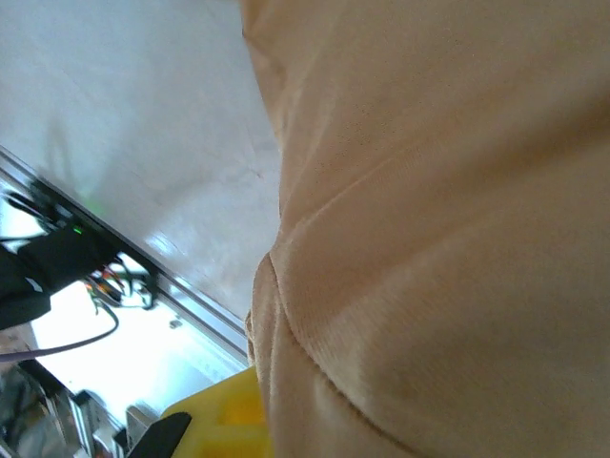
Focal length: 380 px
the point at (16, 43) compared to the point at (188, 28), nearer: point at (188, 28)
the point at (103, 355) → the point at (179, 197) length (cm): 41.2
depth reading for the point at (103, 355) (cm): 58.0
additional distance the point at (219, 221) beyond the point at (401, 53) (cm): 14.4
